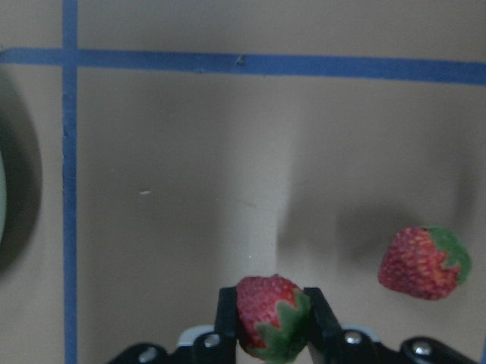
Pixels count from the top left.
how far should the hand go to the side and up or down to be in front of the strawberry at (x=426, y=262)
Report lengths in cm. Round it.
Right by 6 cm / up by 3 cm

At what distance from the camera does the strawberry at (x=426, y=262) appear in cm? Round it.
14 cm

